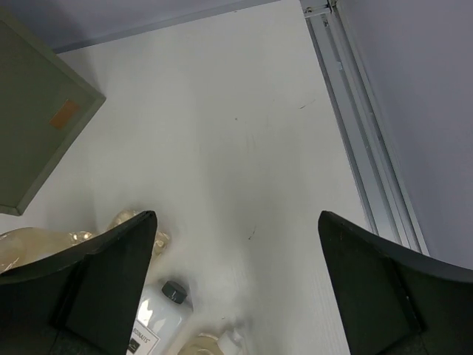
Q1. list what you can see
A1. bottles, green box-like object, metal rail, black gripper fingers

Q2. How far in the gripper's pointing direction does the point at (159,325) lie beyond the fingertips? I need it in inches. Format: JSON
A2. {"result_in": 0.7}

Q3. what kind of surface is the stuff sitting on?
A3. It's a flat, white surface with a few small dark marks.

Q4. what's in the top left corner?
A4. a dark green, box-like object

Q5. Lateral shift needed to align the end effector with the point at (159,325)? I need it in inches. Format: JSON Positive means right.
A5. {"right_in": -4.1}

